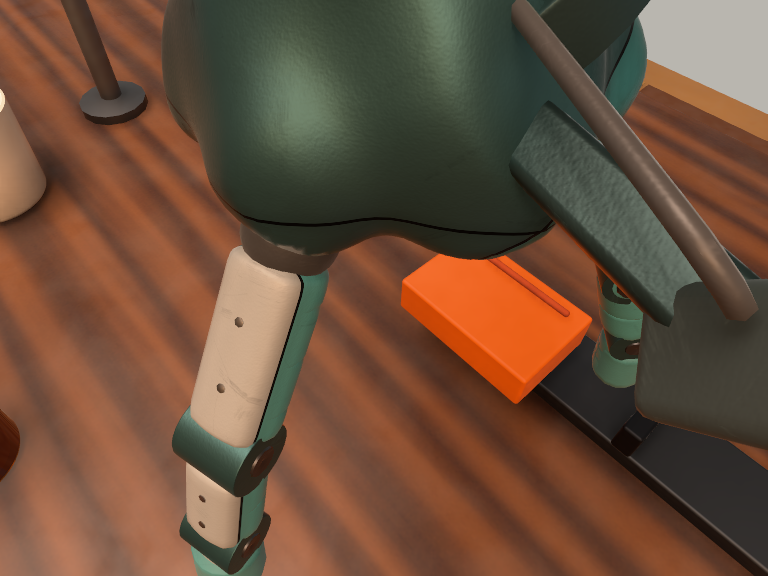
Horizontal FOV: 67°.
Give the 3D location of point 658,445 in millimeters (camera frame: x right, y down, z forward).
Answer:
(149, 85, 312)

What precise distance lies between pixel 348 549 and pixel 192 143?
35.1 centimetres

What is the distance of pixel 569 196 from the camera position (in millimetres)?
81

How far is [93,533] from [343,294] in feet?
0.639

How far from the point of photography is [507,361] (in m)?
0.295

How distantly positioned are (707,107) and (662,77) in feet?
0.650

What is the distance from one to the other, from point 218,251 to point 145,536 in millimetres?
193

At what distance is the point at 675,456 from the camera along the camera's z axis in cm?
30.8

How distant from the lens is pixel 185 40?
99mm

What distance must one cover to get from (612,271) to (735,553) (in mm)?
285

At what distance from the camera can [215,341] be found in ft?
0.384

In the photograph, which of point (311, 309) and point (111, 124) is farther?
point (111, 124)

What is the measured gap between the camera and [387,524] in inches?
11.62

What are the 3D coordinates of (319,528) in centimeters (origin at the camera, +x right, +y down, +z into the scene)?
(-3.3, 12.3, 29.3)

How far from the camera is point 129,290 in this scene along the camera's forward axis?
386 millimetres

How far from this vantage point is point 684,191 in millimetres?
458

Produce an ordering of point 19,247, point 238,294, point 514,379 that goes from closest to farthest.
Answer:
point 238,294
point 514,379
point 19,247

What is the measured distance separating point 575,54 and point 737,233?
1.365ft

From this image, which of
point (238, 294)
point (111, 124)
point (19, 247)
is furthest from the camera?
point (111, 124)

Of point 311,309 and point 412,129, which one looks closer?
point 412,129

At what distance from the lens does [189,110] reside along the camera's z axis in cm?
10.7

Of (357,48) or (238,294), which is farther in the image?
(238,294)

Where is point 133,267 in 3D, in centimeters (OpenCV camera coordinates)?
(-17.4, -1.4, 39.9)
